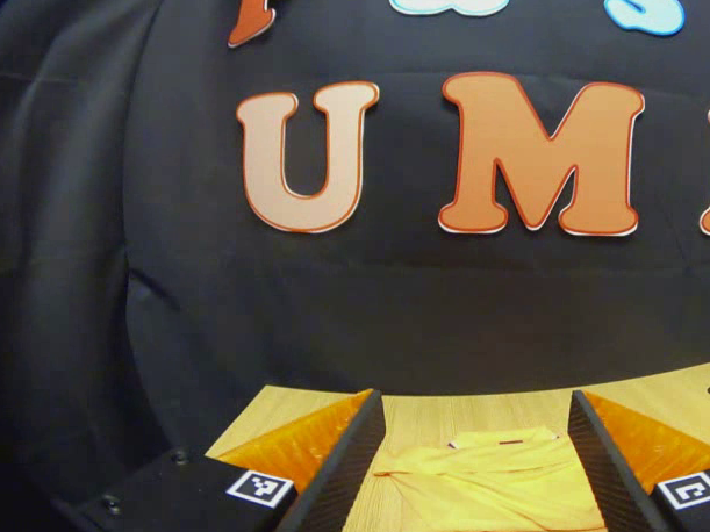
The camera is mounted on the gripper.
camera depth of the spot at pixel column 224, row 217 (inches): 27.1
depth reading for the spot at pixel column 488, row 424 (inches): 24.0
farther target (the spot at pixel column 416, row 339, the spot at pixel column 250, row 401): spot at pixel column 250, row 401
distance from camera to the spot at pixel column 522, row 445 (inches): 20.3
depth reading for the spot at pixel column 453, row 108 (inches): 21.6
camera depth of the spot at pixel column 661, row 374 (inches): 24.0
